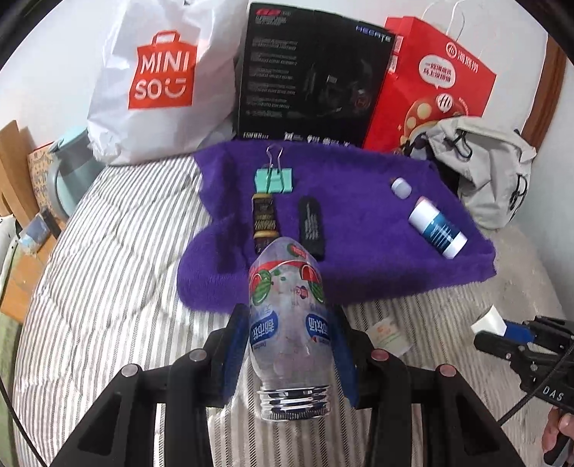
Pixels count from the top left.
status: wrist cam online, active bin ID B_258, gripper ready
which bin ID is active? The active bin ID is B_258.
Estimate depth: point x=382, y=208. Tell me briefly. Estimated at 28.2 cm.
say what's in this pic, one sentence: A black gripper holds a clear bottle upside down over a striped cover, with a purple cloth, bags and a black box behind it.
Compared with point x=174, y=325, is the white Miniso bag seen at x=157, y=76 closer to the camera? no
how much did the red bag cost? Can't tell the price from the photo.
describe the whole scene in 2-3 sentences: A black two-finger gripper is holding a clear plastic bottle with its neck down above a light striped cover. Behind it, a purple cloth holds a few small items, including a teal clip and a blue and white cylinder. A white bag, a black box, a red bag and a grey pouch sit at the back.
